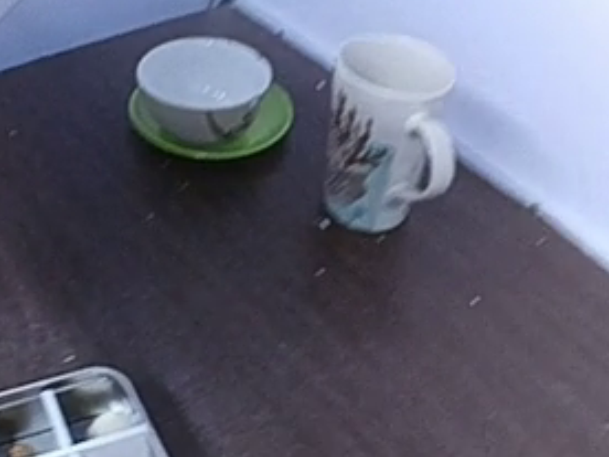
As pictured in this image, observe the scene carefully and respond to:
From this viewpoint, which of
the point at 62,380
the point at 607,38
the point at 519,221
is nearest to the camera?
the point at 62,380

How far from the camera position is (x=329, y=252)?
0.593 m

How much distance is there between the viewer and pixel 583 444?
1.590 ft

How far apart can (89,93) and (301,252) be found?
28.5 cm

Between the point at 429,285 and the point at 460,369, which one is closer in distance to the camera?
the point at 460,369

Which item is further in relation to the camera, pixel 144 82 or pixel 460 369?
pixel 144 82

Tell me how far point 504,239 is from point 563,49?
173 mm

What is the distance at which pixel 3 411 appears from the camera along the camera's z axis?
39.8 centimetres

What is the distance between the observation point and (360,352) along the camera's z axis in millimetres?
522

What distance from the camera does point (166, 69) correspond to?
643 millimetres

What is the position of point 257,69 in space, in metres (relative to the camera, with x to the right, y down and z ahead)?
(-0.042, -0.141, 0.656)

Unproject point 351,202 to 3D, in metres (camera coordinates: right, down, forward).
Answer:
(0.038, -0.021, 0.599)

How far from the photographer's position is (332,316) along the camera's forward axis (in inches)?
21.38

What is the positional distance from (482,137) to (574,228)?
0.432ft

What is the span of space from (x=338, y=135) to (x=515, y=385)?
22.8 centimetres

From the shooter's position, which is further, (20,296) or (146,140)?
(146,140)

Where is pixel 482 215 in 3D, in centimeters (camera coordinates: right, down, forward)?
(15.7, -1.1, 65.2)

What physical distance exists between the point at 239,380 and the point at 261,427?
0.127 feet

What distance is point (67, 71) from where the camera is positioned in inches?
28.83

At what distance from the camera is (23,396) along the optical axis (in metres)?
0.399

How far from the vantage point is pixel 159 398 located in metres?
0.471

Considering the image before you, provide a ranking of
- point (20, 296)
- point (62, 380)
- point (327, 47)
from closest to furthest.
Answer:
1. point (62, 380)
2. point (20, 296)
3. point (327, 47)
